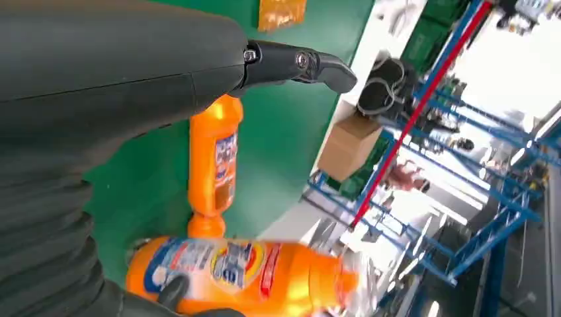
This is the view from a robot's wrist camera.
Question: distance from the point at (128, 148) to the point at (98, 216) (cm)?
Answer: The estimated distance from the point at (98, 216) to the point at (128, 148) is 11.1 centimeters.

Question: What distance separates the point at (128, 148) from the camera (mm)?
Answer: From where the picture was taken, the point at (128, 148) is about 399 millimeters away.

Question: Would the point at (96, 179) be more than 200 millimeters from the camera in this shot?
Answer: yes

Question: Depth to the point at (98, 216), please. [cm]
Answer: The point at (98, 216) is at a depth of 41.1 centimeters.

